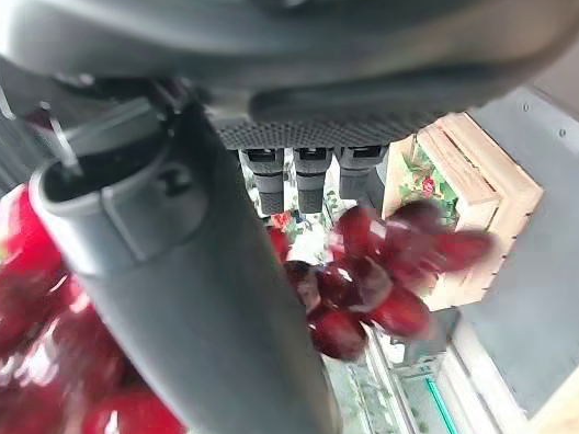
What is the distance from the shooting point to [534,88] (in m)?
0.605

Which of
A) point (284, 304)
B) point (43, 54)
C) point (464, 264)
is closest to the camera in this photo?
point (43, 54)

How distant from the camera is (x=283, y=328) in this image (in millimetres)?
69

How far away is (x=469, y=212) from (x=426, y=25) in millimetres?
645

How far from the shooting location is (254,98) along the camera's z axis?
0.190 feet

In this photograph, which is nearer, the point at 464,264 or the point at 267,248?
the point at 267,248

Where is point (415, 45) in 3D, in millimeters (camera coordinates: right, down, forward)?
(17, -24, 49)

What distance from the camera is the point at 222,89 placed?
0.180 ft

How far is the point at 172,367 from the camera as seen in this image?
0.062m

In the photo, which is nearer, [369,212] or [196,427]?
[196,427]

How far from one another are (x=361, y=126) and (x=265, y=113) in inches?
0.91

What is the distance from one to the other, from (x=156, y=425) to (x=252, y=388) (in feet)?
0.160

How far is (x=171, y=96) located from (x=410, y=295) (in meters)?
0.101

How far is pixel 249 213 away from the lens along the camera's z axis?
2.58 inches

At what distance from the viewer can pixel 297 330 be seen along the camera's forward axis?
73 mm

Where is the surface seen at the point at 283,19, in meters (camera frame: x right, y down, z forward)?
(-0.001, -0.026, 0.047)

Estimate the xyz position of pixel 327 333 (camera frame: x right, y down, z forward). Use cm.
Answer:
(1.4, 4.3, 12.0)

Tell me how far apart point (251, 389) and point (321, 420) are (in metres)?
0.025

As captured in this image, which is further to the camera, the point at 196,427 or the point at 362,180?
the point at 362,180

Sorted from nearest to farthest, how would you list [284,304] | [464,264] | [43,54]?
[43,54], [284,304], [464,264]

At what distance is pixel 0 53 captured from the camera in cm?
5.1

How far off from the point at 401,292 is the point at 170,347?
0.085 m

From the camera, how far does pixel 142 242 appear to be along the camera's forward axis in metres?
0.052
